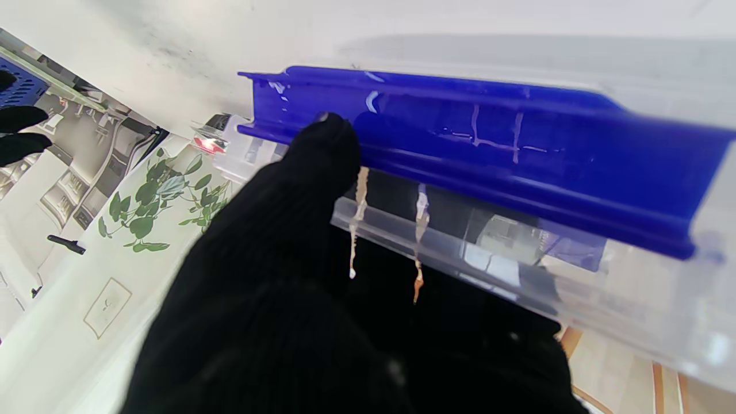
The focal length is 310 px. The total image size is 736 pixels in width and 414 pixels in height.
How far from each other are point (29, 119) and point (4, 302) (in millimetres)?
1884

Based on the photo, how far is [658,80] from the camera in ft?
0.348

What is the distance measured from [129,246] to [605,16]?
3.580 ft

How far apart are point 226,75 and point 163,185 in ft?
2.725

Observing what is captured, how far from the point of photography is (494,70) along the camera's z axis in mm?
135

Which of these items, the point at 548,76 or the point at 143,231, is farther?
the point at 143,231

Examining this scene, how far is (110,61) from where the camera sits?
386mm

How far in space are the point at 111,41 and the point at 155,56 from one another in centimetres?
6.5

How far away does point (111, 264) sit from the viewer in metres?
0.864

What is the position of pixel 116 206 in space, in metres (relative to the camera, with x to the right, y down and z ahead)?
(-0.767, 0.006, 0.945)

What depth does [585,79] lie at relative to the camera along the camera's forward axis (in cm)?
11.9

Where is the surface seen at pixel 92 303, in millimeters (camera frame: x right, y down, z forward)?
(-734, 264, 823)

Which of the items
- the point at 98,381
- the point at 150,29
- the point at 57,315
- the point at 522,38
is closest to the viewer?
the point at 522,38

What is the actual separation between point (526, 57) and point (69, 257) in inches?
49.32

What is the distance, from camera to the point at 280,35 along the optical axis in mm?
182

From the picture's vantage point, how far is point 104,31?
302 mm

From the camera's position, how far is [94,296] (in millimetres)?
830

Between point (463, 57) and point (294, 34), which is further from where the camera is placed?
point (294, 34)

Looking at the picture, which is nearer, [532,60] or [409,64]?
[532,60]

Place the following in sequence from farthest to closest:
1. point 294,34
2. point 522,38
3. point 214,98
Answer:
point 214,98, point 294,34, point 522,38

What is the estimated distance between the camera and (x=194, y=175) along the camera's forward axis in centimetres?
92.0

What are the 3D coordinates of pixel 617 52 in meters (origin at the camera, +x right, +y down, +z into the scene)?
(0.084, -0.051, 0.104)

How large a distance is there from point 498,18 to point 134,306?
98.1 cm
